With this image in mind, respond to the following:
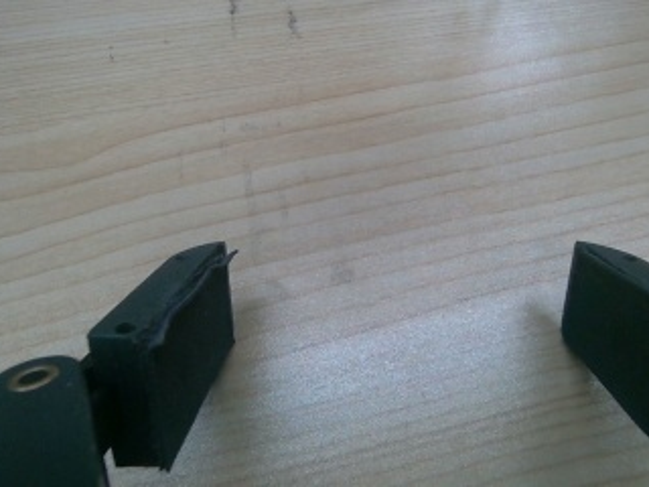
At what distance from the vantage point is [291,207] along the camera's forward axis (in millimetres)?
126

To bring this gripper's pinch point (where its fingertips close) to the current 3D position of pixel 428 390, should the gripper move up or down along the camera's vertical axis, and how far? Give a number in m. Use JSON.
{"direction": "down", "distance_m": 0.028}

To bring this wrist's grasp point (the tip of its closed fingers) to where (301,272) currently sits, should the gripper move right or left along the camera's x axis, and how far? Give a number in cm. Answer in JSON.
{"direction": "left", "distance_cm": 2.3}

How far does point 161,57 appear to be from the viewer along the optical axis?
0.154 metres

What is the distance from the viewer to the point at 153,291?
76 mm

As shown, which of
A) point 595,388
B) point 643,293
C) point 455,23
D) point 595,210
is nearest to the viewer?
point 643,293

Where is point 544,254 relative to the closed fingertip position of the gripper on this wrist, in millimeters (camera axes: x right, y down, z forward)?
(43, -3, 4)

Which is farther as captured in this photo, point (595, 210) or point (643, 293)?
point (595, 210)

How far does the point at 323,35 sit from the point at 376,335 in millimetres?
111

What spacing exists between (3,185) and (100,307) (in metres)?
0.053

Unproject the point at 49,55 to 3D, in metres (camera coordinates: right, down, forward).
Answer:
(-0.093, -0.064, 0.153)

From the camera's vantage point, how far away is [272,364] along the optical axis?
10.6 centimetres

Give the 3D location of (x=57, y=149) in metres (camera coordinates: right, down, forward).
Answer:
(-0.082, -0.029, 0.139)

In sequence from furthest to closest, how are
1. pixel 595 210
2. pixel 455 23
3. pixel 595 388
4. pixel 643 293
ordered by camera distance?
pixel 455 23 → pixel 595 210 → pixel 595 388 → pixel 643 293

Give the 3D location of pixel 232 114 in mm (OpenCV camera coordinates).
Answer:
(-29, -41, 143)

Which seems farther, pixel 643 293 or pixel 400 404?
pixel 400 404

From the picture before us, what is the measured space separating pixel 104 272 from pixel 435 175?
0.314 ft

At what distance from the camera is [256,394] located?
0.103m

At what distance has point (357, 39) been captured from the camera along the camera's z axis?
0.156 metres

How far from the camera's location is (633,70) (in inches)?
5.70

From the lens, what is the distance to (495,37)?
153 mm

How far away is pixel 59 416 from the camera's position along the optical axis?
5.6 cm

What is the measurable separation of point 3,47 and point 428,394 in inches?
6.88

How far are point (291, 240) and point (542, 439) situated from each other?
0.077 m

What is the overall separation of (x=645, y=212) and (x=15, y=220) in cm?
18.0

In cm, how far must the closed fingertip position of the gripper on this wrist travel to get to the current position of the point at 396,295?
0.7

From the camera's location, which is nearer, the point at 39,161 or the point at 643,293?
the point at 643,293
